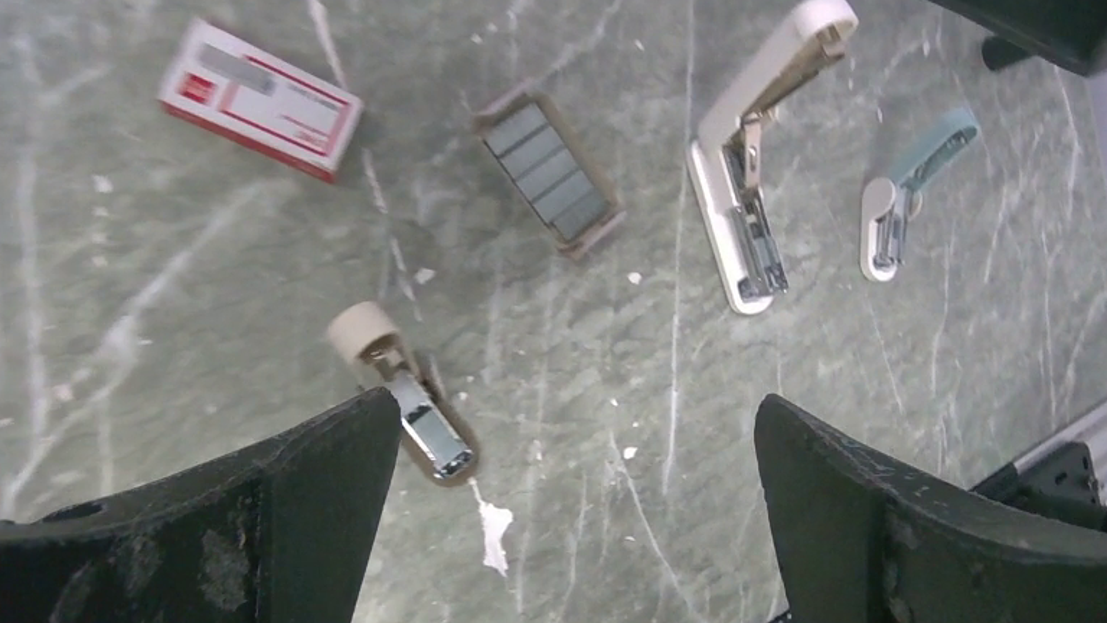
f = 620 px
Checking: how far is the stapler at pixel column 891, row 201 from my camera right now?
Looks like 39.4 centimetres.
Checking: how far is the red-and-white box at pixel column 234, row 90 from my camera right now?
Looks like 25.1 centimetres.
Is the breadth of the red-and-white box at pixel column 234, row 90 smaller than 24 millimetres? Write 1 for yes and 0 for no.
0
